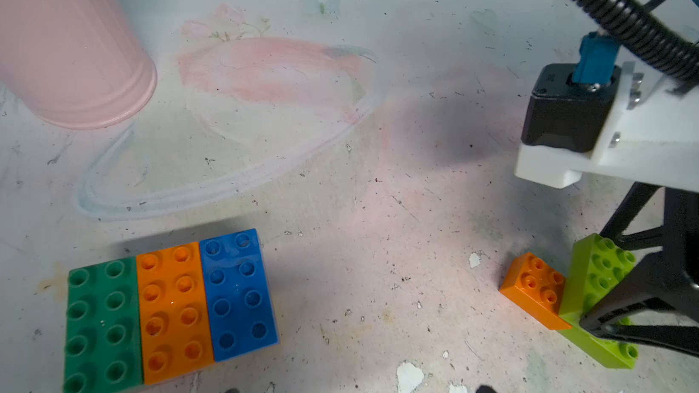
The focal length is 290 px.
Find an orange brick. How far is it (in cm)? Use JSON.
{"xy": [176, 337], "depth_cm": 14.6}
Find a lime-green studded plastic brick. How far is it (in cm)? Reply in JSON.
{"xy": [102, 348], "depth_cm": 13.9}
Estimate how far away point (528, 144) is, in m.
0.136
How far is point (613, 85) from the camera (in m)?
0.117
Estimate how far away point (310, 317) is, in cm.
19.6
